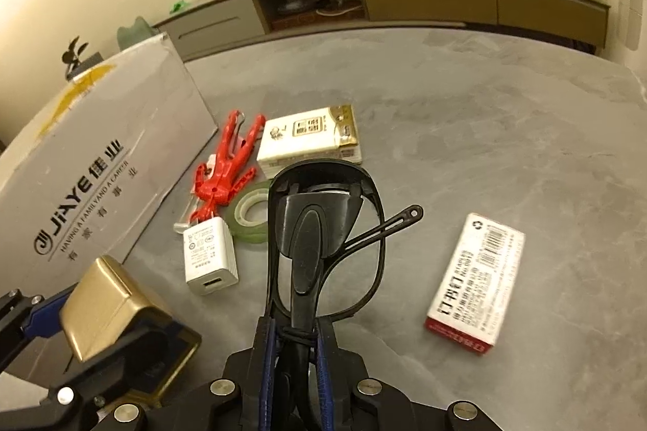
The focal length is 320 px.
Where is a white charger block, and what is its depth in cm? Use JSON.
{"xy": [210, 256], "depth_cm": 19.0}
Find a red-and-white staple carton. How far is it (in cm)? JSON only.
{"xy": [475, 284], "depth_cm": 13.7}
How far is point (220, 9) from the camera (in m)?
1.193
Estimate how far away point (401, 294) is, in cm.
16.3
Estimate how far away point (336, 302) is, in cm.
17.2
